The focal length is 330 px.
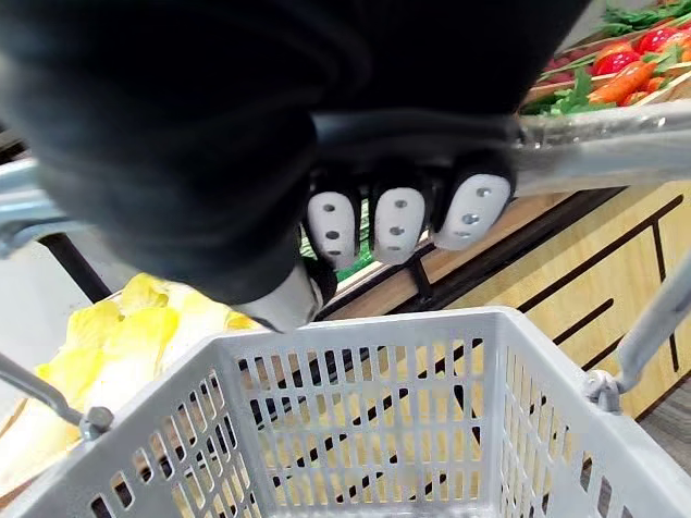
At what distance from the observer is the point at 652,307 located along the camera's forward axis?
107 mm

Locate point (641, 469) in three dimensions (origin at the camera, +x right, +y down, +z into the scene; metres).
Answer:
(0.100, 0.071, 0.109)

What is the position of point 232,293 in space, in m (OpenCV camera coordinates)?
(-0.027, 0.008, 0.076)

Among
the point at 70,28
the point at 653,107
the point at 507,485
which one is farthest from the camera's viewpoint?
the point at 507,485

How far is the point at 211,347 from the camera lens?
269mm

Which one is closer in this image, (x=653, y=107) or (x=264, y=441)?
(x=653, y=107)

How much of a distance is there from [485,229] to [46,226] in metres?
0.11

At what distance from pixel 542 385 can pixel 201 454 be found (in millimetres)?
249

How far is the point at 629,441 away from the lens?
0.396 ft

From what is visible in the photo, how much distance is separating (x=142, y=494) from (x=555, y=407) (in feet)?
0.81

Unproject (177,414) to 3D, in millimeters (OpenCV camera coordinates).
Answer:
(-119, 110, 225)

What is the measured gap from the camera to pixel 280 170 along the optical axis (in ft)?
0.20

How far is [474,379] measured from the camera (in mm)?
278

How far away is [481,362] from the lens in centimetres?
30.0

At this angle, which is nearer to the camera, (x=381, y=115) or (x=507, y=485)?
(x=381, y=115)

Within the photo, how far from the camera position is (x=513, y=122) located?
0.242 ft

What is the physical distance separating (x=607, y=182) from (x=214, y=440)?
0.979 ft

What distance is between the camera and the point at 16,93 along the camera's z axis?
0.04 metres

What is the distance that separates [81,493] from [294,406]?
0.17 m

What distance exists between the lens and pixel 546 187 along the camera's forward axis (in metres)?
0.08

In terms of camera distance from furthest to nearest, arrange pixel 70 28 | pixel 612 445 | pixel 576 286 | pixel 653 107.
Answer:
pixel 576 286 → pixel 612 445 → pixel 653 107 → pixel 70 28

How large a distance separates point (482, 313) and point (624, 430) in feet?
0.45

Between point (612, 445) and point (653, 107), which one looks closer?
point (653, 107)
